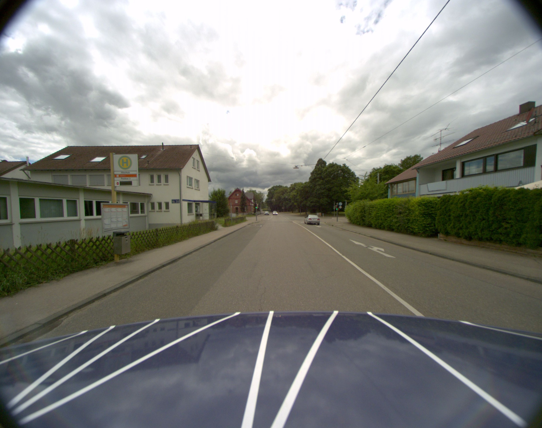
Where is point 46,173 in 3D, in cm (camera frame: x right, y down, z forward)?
(-2558, -483, 2162)

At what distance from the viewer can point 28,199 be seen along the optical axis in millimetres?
11255

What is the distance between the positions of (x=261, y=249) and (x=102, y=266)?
18.5ft

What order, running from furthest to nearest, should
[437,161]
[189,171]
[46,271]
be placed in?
[189,171] > [437,161] > [46,271]

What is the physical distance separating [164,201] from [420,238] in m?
23.9

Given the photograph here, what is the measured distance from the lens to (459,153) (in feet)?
53.3

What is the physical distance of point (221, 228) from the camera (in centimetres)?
1956

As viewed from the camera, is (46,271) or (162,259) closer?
(46,271)

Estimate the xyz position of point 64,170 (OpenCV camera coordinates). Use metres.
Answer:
(-23.32, -5.10, 21.39)

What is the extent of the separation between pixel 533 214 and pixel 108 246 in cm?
1465

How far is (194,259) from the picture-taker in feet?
24.0

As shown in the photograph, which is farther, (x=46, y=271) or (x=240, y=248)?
(x=240, y=248)

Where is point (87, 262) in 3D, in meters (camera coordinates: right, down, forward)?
(-5.41, 1.34, 5.57)

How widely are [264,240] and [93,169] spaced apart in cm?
2219

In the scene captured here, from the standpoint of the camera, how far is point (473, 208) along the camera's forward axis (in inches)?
341

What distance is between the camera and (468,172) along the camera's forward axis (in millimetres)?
16030

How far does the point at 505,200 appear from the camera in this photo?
745cm

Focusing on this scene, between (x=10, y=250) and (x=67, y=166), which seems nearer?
(x=10, y=250)

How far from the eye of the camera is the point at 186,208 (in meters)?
22.6

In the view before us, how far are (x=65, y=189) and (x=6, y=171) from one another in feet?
83.2

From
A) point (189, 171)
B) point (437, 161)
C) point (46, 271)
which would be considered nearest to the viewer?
point (46, 271)

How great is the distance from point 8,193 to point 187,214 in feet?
43.4

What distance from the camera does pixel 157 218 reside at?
71.5 feet
